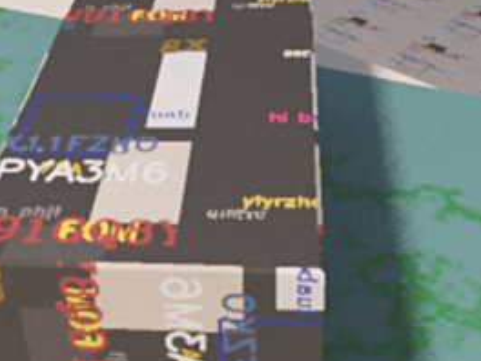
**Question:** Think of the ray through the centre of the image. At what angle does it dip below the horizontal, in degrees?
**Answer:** 37

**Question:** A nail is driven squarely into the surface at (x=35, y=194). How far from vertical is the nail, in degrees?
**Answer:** 0

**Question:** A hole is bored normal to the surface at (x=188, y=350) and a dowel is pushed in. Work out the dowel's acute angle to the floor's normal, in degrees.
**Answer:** 90

